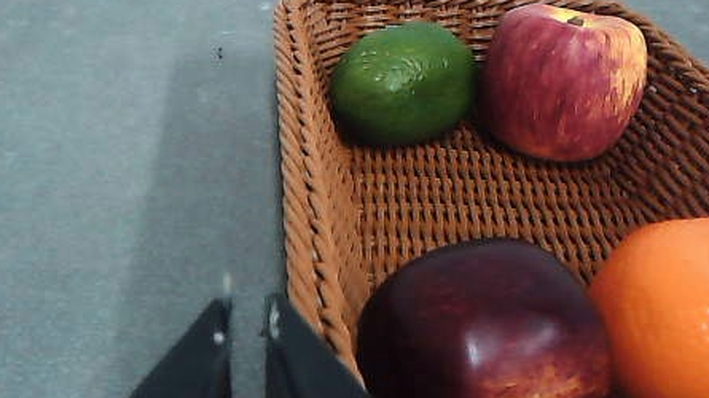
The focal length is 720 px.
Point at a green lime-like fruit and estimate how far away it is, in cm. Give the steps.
Position in the image: (403, 81)
Endpoints: (333, 108), (473, 61)
Size in the image = sqrt((473 - 333)^2 + (108 - 61)^2) = 148 px
Actual size: about 7.2 cm
Distance from the camera = focal length * actual size / size in the image = 720 * 7.2 / 148 = 35.0 cm
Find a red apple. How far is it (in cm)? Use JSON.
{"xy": [563, 78], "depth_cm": 31.9}
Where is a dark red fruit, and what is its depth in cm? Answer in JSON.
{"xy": [489, 341], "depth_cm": 18.8}
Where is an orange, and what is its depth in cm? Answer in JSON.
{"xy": [682, 327], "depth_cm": 20.1}
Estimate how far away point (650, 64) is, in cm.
35.6
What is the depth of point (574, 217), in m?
0.323
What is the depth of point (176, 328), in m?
0.273
